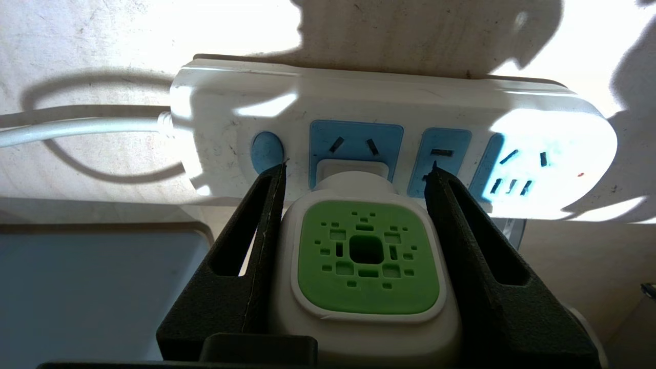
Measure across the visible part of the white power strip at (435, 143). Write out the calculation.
Real span ≈ 18.5 cm
Endpoints: (176, 125), (613, 156)
Span in the image = sqrt((613 - 176)^2 + (156 - 125)^2) = 438 px
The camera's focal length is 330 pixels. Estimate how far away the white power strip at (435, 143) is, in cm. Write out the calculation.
Depth = focal length * real span / span in the image = 330 * 18.5 / 438 = 13.9 cm
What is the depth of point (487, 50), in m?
0.145
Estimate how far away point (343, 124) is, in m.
0.120
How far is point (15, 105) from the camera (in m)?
0.155
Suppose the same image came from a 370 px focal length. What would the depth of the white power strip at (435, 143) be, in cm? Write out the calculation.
Depth = focal length * real span / span in the image = 370 * 18.5 / 438 = 15.6 cm
